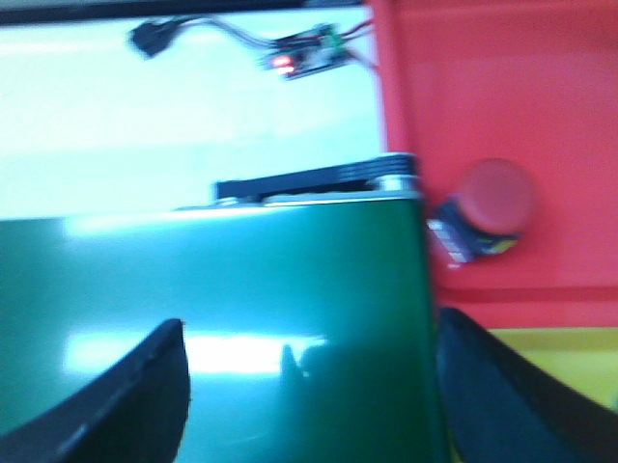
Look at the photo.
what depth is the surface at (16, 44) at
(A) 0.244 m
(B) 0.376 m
B
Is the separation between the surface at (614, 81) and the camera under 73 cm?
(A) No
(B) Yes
B
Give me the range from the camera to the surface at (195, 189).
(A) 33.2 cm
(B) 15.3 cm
A
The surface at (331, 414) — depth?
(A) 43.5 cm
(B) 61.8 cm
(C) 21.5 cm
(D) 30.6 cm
C
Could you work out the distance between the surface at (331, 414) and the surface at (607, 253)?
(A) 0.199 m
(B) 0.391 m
A
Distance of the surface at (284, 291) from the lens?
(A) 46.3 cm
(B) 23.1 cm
B
